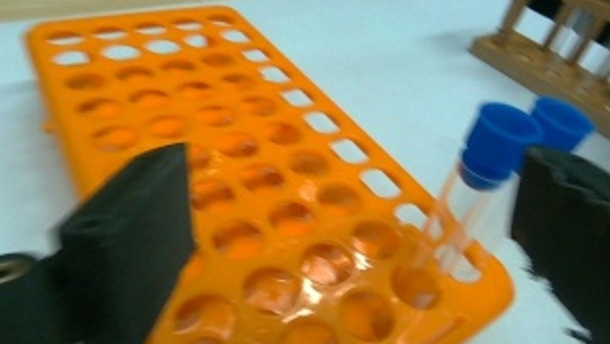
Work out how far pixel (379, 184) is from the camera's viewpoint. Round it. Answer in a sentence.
The range from the camera to pixel (379, 184) is 9 inches.
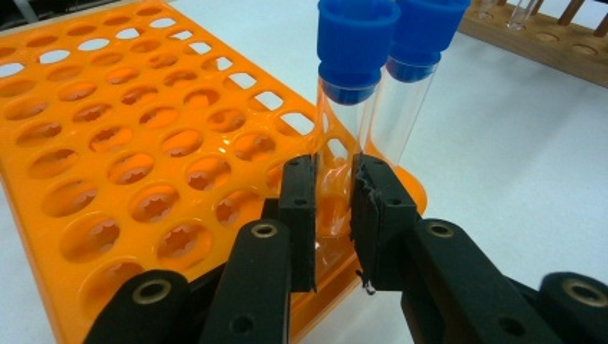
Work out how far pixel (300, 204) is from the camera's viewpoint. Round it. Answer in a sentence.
The range from the camera to pixel (300, 204) is 3 inches.
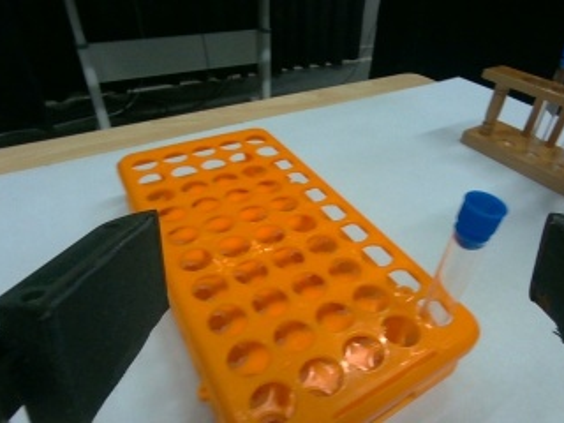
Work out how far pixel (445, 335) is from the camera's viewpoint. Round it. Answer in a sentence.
The range from the camera to pixel (445, 335) is 7 inches.
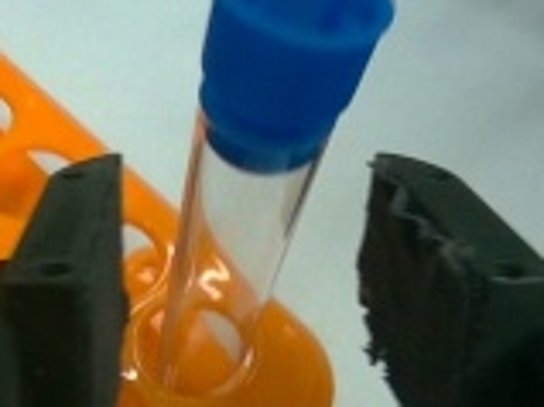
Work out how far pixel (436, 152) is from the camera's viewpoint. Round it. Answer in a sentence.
The range from the camera to pixel (436, 152) is 9 inches.
